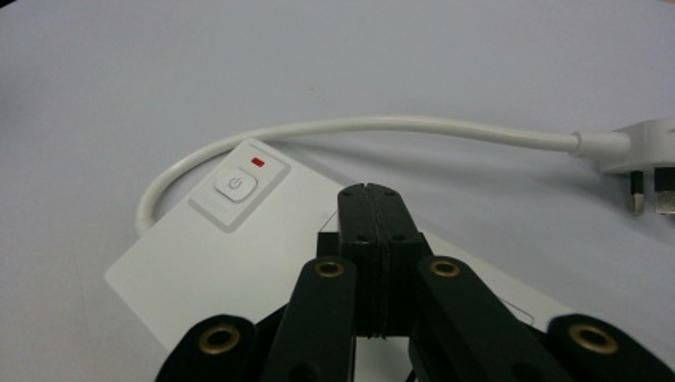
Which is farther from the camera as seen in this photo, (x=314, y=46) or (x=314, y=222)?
(x=314, y=46)

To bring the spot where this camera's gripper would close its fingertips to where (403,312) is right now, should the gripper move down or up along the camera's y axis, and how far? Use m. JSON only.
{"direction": "down", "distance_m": 0.021}

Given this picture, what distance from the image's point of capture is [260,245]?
0.131 m

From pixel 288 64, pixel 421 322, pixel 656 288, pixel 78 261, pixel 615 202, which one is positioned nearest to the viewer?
pixel 421 322

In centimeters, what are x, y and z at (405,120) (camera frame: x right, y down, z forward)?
(3.0, -3.1, 15.2)

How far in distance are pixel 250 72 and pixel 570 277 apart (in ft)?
0.698

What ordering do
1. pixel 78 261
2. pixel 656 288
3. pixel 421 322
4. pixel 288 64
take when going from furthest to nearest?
pixel 288 64 > pixel 78 261 > pixel 656 288 > pixel 421 322

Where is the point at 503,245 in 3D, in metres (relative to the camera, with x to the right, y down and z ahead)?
(0.069, 0.023, 0.143)

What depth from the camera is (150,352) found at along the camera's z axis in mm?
139

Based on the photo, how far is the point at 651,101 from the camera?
17.3cm

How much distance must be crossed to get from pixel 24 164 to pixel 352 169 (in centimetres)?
20.8

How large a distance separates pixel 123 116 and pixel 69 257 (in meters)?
0.100

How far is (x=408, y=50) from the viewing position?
223 millimetres

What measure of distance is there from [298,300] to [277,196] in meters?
0.084

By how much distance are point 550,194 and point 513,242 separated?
3.1 cm

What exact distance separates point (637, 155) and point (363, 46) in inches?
6.40

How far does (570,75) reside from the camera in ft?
0.624

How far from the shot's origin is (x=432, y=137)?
0.180 meters

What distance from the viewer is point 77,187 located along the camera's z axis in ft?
0.648

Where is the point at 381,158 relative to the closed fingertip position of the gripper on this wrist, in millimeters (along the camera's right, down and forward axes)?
(14, -23, 65)

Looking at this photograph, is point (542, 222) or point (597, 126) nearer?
point (542, 222)

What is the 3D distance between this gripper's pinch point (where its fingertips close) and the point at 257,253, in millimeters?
46

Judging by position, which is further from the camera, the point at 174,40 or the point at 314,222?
the point at 174,40

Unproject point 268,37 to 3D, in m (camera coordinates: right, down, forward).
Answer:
(-0.051, -0.113, 0.255)

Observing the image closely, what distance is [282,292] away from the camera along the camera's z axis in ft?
0.393

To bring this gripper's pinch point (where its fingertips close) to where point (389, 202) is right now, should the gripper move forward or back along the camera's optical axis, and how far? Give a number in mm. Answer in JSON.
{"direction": "back", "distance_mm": 18}

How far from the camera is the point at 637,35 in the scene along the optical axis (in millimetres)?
200
